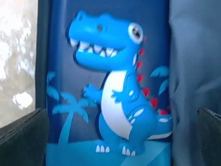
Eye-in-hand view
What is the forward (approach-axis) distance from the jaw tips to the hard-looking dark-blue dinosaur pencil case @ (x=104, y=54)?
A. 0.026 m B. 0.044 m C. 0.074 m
B. 0.044 m

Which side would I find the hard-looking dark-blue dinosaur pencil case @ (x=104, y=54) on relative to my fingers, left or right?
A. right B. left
B. left

